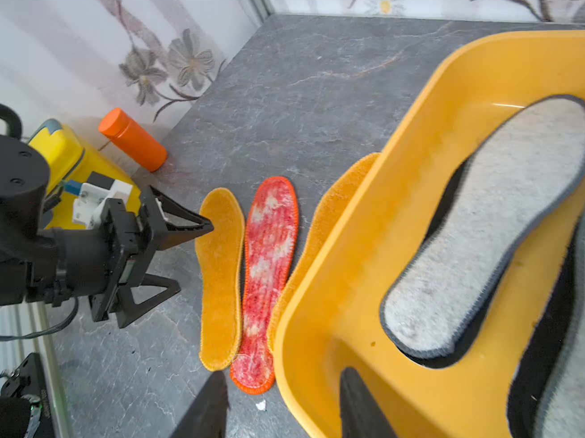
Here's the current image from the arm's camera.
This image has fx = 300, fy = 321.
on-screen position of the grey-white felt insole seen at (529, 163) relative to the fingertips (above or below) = above
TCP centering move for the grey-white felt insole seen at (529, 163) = right by 8.2in and up by 0.5in
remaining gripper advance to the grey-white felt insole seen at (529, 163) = 7.3in
